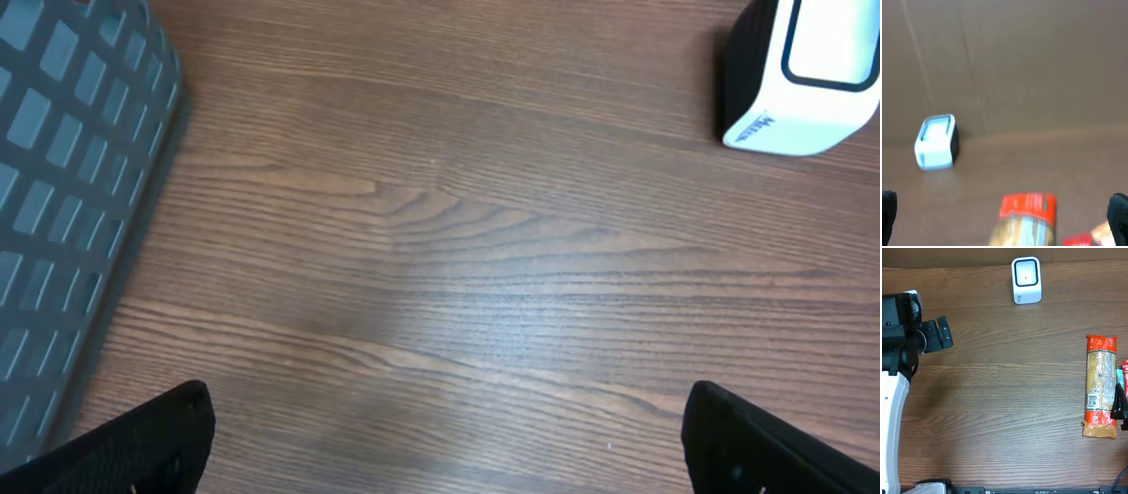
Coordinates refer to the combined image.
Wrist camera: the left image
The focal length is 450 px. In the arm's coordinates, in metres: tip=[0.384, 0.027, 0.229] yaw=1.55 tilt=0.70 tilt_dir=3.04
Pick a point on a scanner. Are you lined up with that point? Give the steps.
Scanner: pixel (805, 69)
Where the gripper would land if it went straight down: (417, 373)
Gap right in the image ≈ 0.276 m
Gap up in the image ≈ 0.216 m
Image right, in the arm's axes = (cos(yaw), sin(yaw)) = (cos(1.55), sin(1.55)) = (0.021, 1.000)
Image up, in the arm's axes = (-sin(yaw), cos(yaw)) = (-1.000, 0.021)
Move = gap right × image right + gap up × image up = 0.276 × (0.021, 1.000) + 0.216 × (-1.000, 0.021) = (-0.210, 0.281) m
Target = tip + move = (0.384, 0.027) + (-0.210, 0.281) = (0.174, 0.308) m
Length of the move = √((-0.210)² + 0.281²) = 0.351 m
Lined up (within 0.02 m)? 0.351 ≥ 0.02, so no
